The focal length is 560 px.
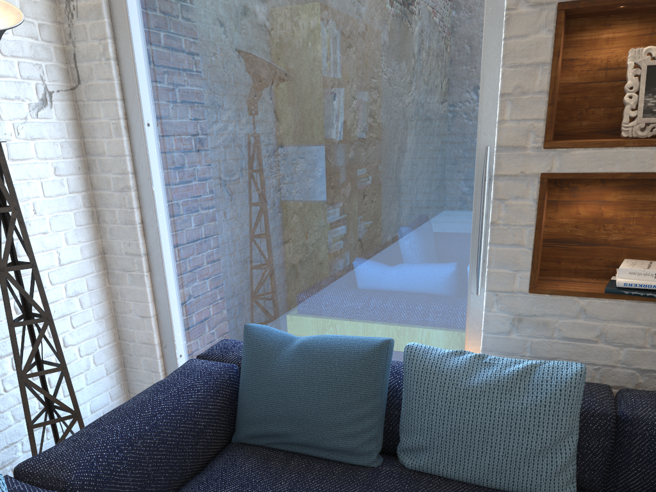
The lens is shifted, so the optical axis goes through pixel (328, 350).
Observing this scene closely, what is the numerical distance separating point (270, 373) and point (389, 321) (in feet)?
2.30

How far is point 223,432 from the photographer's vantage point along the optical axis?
1.92m

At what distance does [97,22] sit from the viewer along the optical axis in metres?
2.26

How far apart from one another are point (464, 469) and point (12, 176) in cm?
202

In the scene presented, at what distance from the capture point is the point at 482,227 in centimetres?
193

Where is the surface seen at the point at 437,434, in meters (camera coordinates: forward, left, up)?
(1.64, -0.32, -0.25)

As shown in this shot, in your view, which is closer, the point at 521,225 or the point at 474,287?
the point at 521,225

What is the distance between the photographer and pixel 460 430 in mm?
1600

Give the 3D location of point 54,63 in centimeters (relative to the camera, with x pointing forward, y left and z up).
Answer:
(232, 114, 119)

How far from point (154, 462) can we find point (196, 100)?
154cm

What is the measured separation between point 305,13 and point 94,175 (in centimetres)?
118

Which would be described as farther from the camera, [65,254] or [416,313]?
[65,254]

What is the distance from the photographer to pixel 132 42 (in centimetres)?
228

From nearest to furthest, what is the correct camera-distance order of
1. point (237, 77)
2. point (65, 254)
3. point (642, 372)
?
point (642, 372) → point (237, 77) → point (65, 254)

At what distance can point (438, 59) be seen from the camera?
6.29 ft

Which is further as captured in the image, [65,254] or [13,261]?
[65,254]

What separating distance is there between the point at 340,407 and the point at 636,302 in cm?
95

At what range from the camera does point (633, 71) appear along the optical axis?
1.57 m

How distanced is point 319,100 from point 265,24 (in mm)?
341

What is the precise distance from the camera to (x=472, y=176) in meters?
2.00

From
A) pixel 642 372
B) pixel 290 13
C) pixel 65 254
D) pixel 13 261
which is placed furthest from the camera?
pixel 65 254

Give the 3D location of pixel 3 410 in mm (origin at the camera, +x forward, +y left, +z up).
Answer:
(2278, 1323, -246)

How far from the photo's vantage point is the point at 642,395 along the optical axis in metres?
1.64
